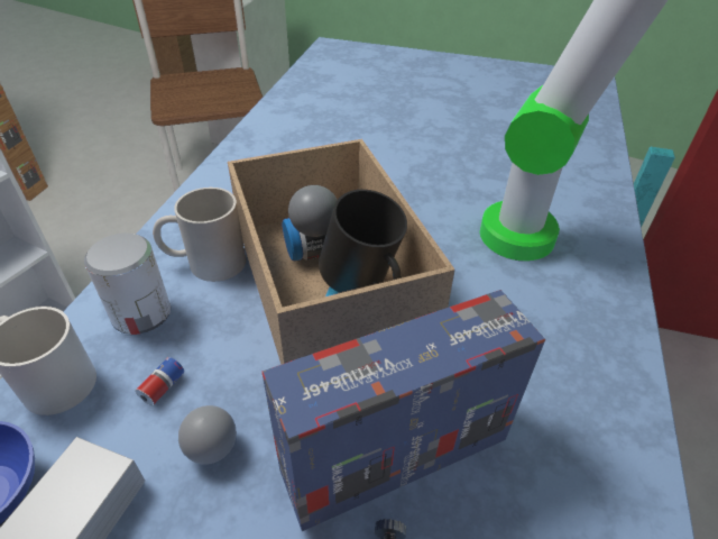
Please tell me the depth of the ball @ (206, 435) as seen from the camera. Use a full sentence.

The camera is separated from the ball @ (206, 435) by 0.510 m.

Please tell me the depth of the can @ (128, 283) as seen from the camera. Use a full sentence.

The camera is separated from the can @ (128, 283) by 0.604 m.

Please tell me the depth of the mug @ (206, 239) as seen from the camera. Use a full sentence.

The camera is separated from the mug @ (206, 239) by 0.685 m.

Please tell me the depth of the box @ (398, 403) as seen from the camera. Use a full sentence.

The camera is separated from the box @ (398, 403) by 0.415 m.

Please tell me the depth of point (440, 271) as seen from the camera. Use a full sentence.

The camera is separated from point (440, 271) by 0.583 m.

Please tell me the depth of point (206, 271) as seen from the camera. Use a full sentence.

The camera is separated from point (206, 271) by 0.723 m.

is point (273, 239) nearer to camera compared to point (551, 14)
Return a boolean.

True

